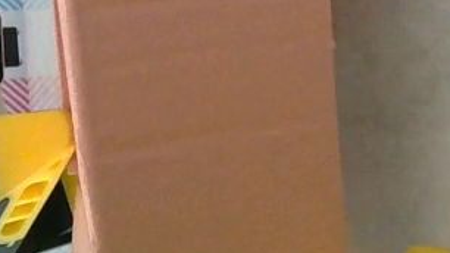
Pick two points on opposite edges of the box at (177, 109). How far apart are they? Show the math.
Actual span ≈ 3.8 cm
Edges: (74, 115), (335, 100)
Span in pixels = sqrt((335 - 74)^2 + (115 - 100)^2) = 261 px
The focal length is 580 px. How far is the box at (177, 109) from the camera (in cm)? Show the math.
Distance = focal length * actual span / span in pixels = 580 * 3.8 / 261 = 8.4 cm
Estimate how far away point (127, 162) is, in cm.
7.9
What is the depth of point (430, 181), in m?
0.106
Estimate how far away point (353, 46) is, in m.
0.125
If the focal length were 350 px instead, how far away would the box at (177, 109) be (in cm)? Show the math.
Distance = focal length * actual span / span in pixels = 350 * 3.8 / 261 = 5.1 cm
